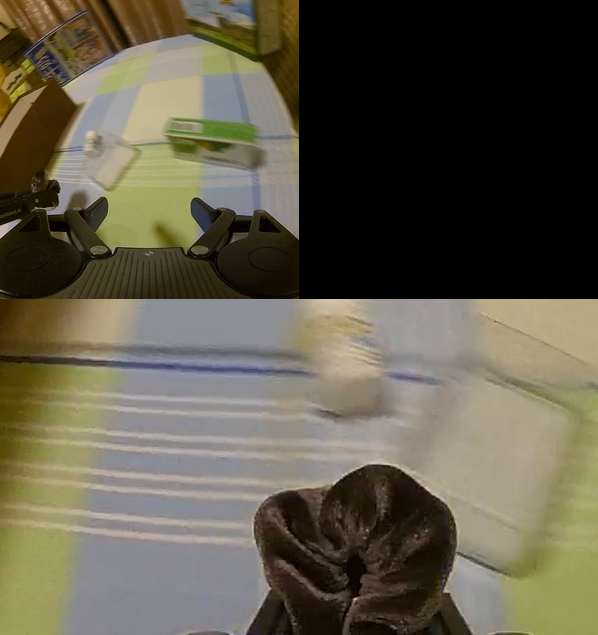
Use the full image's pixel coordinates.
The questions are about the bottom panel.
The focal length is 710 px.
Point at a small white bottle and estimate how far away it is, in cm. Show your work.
Location: (340, 351)
Edges: (305, 358), (373, 339)
Size in pixels = sqrt((373 - 305)**2 + (358 - 339)**2) = 71 px
True size ~ 2.6 cm
Depth = focal length * true size / size in pixels = 710 * 2.6 / 71 = 26.0 cm
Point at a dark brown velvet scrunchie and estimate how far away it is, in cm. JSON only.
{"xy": [357, 570], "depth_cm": 12.9}
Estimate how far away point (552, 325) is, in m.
0.308
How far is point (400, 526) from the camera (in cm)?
12.9
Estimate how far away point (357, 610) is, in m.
0.122
